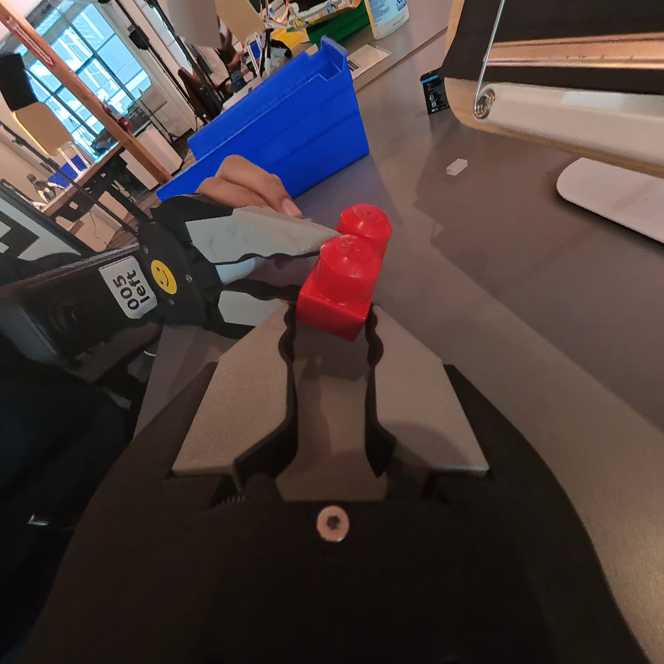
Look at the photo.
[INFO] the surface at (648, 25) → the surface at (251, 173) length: 175 mm
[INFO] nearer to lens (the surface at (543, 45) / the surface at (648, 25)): the surface at (648, 25)
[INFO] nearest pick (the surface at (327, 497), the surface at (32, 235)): the surface at (327, 497)
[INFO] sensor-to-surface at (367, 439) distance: 81 mm
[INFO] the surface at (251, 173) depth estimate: 173 mm
